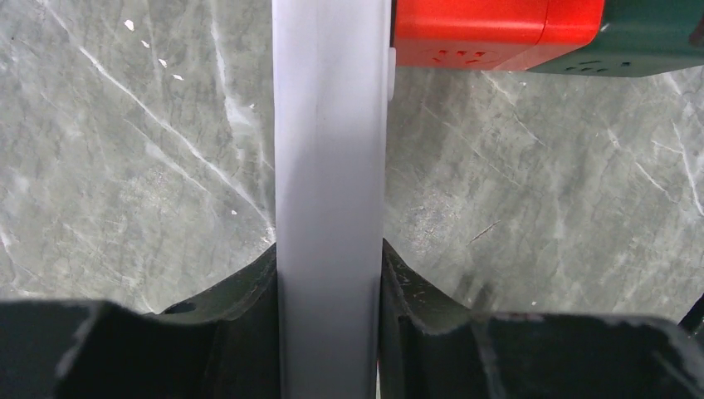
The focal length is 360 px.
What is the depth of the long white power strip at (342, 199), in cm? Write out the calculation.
Real span ≈ 2.9 cm
Edge pixels: (276, 199), (383, 199)
Span in pixels = 383 − 276 = 107 px
Depth = focal length × real span ÷ span in pixels = 360 × 2.9 ÷ 107 = 9.8 cm
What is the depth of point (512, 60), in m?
0.134
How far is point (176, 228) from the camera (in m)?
0.178
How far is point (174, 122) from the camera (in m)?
0.168
